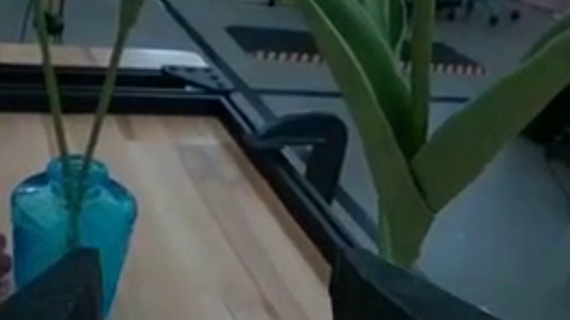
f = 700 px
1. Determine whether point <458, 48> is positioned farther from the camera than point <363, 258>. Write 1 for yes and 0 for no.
1
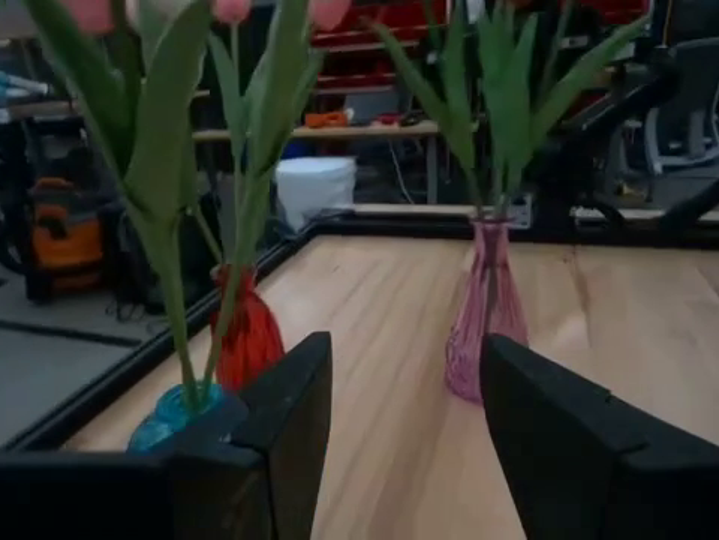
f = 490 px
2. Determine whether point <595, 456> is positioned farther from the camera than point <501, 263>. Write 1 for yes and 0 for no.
0
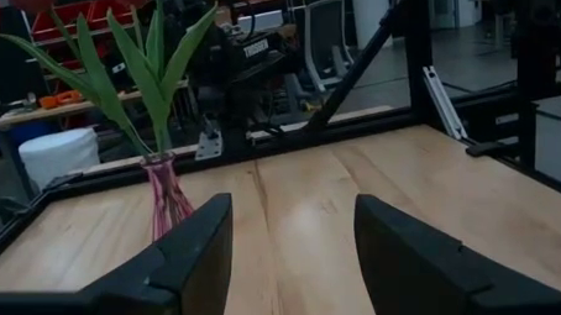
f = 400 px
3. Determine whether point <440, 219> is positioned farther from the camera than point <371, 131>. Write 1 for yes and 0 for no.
0
